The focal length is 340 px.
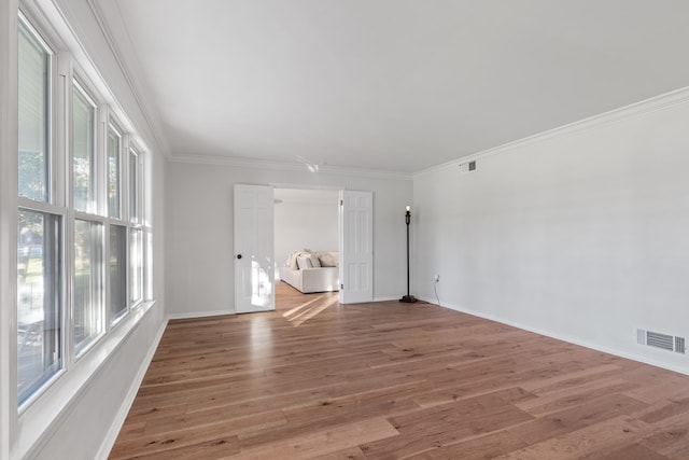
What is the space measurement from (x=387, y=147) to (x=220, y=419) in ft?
12.2

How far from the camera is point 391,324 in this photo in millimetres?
4656

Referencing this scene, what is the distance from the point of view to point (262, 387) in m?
2.73

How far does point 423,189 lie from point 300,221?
4884 mm

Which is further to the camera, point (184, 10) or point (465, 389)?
point (465, 389)

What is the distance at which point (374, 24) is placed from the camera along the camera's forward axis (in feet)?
6.58

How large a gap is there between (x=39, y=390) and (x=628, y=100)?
4650 millimetres

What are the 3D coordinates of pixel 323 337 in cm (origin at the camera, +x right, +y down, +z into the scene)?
(-25, 130, 406)

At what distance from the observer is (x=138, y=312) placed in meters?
2.99

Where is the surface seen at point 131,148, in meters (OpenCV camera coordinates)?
(-1.99, -0.76, 3.14)

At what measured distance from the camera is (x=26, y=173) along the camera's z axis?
1.27m

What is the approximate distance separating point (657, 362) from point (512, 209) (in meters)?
2.18

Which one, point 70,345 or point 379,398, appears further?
point 379,398

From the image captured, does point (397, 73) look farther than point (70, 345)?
Yes

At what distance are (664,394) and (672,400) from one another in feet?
0.26

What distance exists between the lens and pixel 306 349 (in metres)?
3.64

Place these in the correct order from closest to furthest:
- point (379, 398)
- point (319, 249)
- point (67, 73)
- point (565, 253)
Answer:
point (67, 73) → point (379, 398) → point (565, 253) → point (319, 249)

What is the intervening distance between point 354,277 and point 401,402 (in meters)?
3.70

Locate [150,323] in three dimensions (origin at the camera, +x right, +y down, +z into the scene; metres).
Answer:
(-1.99, 0.96, 3.44)

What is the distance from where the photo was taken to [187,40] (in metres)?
2.16

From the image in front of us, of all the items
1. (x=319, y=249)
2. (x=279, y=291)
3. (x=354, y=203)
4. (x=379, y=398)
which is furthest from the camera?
(x=319, y=249)

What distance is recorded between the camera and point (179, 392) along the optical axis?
262cm

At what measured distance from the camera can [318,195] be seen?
9469 millimetres
